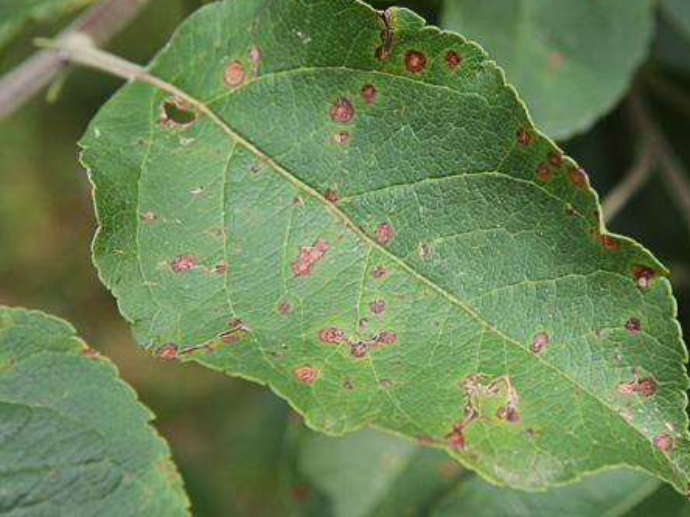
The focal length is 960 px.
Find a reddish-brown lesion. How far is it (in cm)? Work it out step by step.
Location: (476, 410)
Opposite edges: (443, 438), (508, 382)
Size in pixels = sqrt((508 - 443)^2 + (438 - 382)^2) = 86 px
True size: about 1.0 cm
Distance = focal length * true size / size in pixels = 960 * 1.0 / 86 = 11.2 cm
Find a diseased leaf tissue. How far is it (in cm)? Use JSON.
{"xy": [386, 244], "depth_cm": 11.3}
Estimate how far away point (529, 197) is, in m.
0.111
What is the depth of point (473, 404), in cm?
11.4
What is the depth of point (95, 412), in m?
0.120
